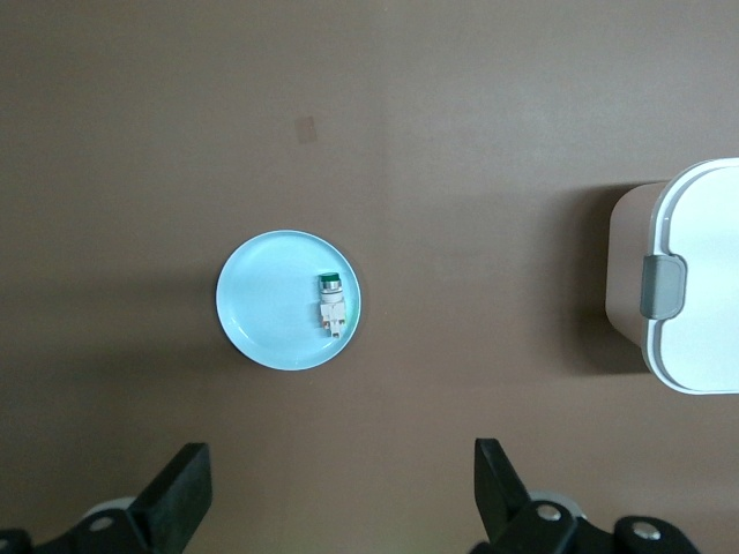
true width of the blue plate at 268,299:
18.5 cm.
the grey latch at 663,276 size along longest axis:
6.4 cm.
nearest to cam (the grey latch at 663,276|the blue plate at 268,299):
The grey latch.
